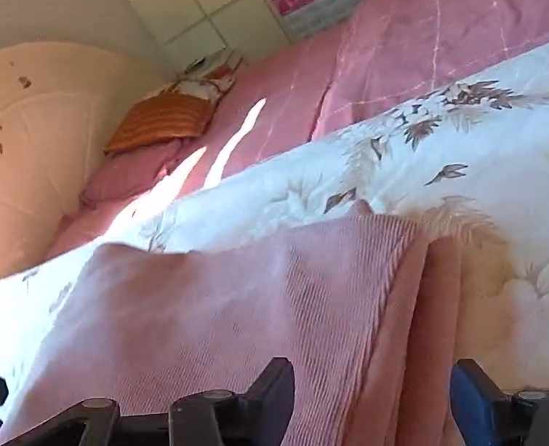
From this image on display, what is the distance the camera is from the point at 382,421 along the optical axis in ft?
0.54

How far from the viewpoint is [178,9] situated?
97.47 inches

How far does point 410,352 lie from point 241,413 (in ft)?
0.39

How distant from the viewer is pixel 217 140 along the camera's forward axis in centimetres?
164.7

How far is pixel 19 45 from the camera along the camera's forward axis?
1.75 meters

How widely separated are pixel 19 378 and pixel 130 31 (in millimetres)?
2305

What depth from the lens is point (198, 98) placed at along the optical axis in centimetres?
189.3

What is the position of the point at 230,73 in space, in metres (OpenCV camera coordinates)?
(-0.203, -0.650, 2.321)

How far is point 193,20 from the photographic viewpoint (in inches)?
98.39

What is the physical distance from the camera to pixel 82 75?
200.4 centimetres

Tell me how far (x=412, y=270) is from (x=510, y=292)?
4.2 cm

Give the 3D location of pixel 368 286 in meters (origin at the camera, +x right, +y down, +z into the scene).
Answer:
(0.036, 0.024, 0.207)

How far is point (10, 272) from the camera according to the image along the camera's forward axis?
1.50 metres

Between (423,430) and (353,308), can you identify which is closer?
(423,430)

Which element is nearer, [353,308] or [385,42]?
[353,308]

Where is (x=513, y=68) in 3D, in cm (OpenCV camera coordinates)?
(15.5, -10.4, 32.6)

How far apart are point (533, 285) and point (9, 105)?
1.82 meters

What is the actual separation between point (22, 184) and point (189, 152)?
0.56m

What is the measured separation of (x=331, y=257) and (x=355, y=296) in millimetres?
27

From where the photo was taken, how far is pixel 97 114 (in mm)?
2020

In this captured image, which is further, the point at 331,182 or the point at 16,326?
the point at 16,326

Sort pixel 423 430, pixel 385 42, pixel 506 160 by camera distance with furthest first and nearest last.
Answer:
pixel 385 42
pixel 506 160
pixel 423 430

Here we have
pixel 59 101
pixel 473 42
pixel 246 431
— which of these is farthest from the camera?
pixel 59 101
